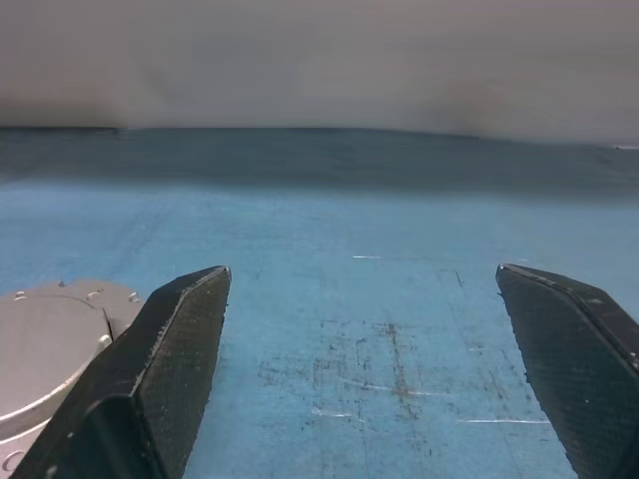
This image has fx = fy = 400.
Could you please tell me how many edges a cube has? A cube has twelve edges.
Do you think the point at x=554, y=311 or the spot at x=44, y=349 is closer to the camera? The closer one is the point at x=554, y=311.
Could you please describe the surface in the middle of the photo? It is a flat blue surface with scratches and dark scuff marks.
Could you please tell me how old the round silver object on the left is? I'm sorry, but I can't tell its age from the photo.
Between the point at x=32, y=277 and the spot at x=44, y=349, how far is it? ~12.5cm
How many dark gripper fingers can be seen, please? Two gripper fingers.
